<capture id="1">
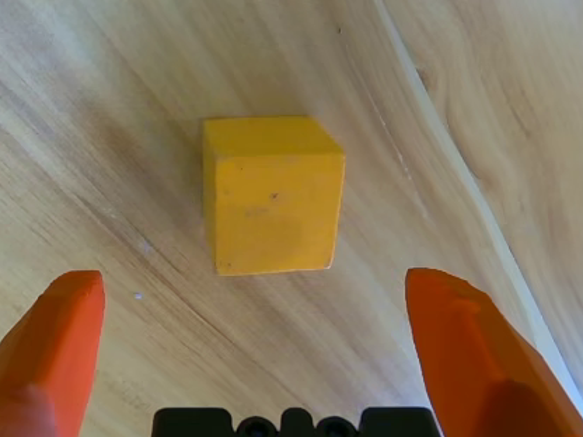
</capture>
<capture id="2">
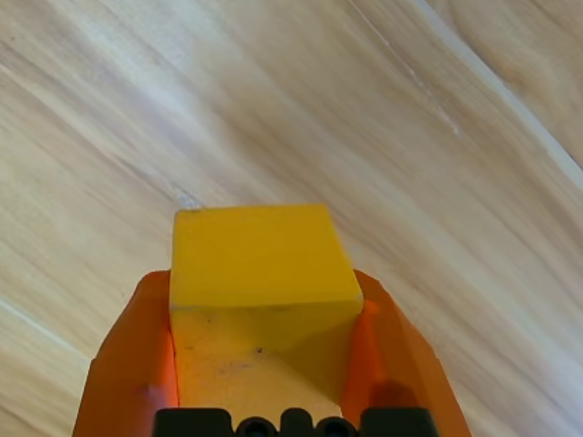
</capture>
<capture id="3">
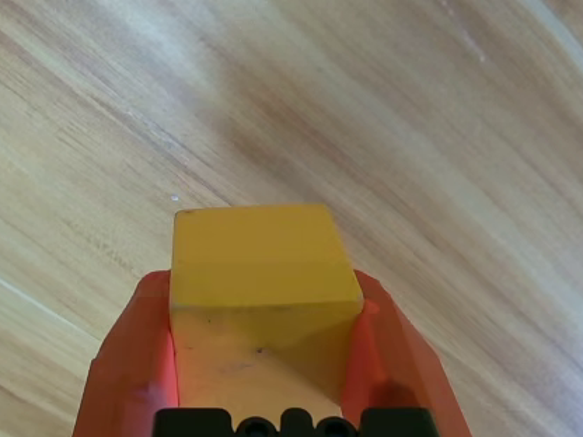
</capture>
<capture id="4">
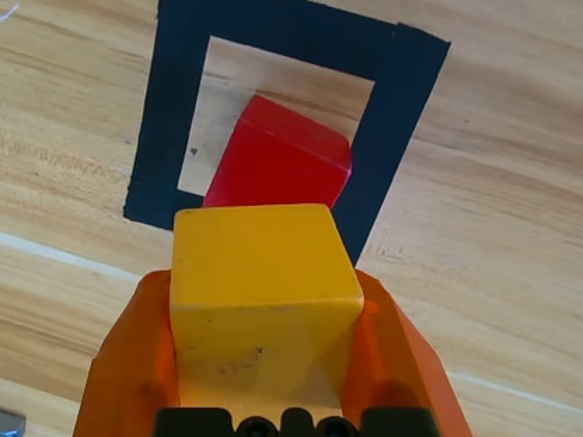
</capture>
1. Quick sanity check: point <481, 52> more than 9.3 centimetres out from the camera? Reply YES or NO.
YES
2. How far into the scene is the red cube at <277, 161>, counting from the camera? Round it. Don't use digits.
Eighteen centimetres
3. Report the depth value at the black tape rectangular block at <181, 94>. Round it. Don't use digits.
Twenty-one centimetres
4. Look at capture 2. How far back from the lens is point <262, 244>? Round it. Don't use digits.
Thirteen centimetres
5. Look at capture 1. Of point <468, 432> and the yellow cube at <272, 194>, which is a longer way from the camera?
The yellow cube at <272, 194>
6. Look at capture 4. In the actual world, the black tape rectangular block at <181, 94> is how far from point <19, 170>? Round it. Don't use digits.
Eight centimetres
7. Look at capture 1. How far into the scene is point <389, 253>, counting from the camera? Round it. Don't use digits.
Twenty-four centimetres
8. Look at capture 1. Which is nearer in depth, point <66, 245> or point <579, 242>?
Point <66, 245>
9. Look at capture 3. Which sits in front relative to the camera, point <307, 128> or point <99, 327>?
Point <307, 128>
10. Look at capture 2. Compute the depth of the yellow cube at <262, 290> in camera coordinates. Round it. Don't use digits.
Twelve centimetres
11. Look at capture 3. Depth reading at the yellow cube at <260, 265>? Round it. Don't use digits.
Thirteen centimetres
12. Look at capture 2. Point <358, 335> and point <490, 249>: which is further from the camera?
Point <490, 249>
